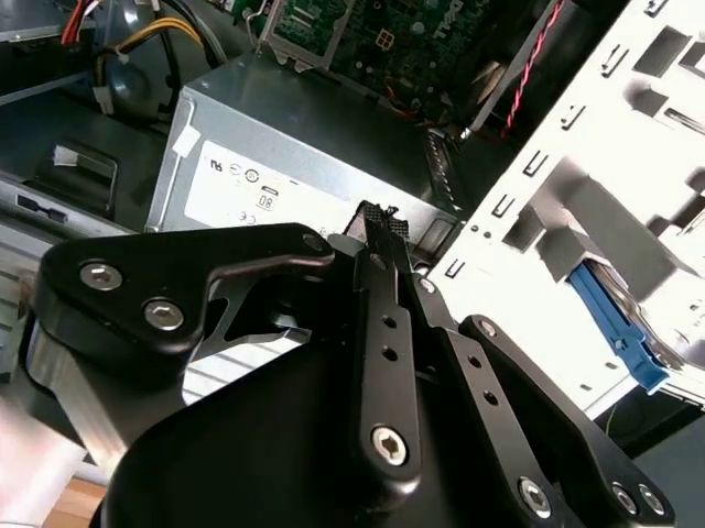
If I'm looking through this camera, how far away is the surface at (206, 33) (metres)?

Depth: 0.291 m.

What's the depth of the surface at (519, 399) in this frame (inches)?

Its depth is about 4.1 in.

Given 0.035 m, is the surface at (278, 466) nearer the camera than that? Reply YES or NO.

NO.

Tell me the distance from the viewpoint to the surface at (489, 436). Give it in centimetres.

7.3 cm from the camera.

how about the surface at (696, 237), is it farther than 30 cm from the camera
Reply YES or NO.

YES.

